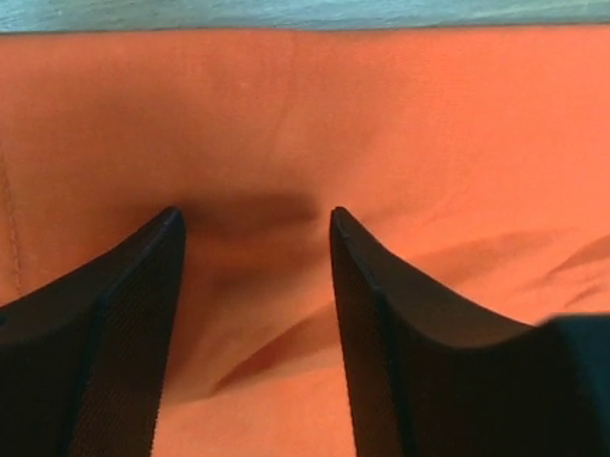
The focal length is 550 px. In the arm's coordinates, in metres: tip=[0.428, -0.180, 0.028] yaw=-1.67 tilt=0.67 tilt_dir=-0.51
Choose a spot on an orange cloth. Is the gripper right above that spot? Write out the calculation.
Orange cloth: pixel (540, 165)
Going straight down, the gripper lands at: (243, 207)
Offset right in the image ≈ 0.102 m
Offset up in the image ≈ 0.004 m
Image right, in the arm's axes = (cos(yaw), sin(yaw)) = (cos(-1.67), sin(-1.67)) = (-0.099, -0.995)
Image up, in the arm's axes = (-sin(yaw), cos(yaw)) = (0.995, -0.099)
Move = offset right × image right + offset up × image up = 0.102 × (-0.099, -0.995) + 0.004 × (0.995, -0.099) = (-0.006, -0.102) m
New position = tip + move = (0.428, -0.180) + (-0.006, -0.102) = (0.422, -0.282) m
Length of the move = √((-0.006)² + (-0.102)²) = 0.102 m
Lined up (within 0.02 m)? 0.102 ≥ 0.02, so no
